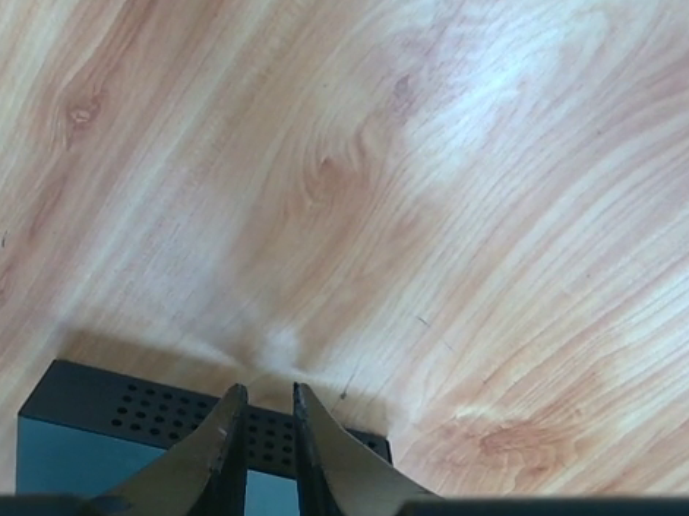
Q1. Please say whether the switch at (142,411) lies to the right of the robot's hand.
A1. nope

